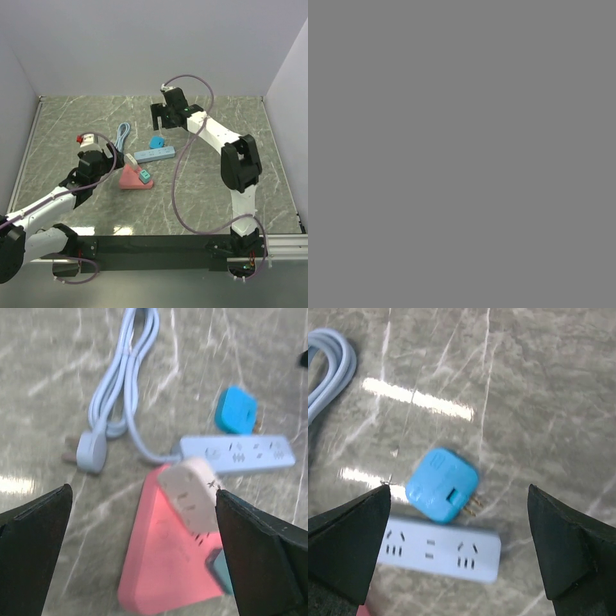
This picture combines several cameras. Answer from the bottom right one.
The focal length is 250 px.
The blue plug at 443,487 measures 6 cm across.
Along the camera's viewing axis, the blue plug at 443,487 is 24 cm out.
The z-distance from the camera to the pale blue power strip at 443,554 is 23 cm.
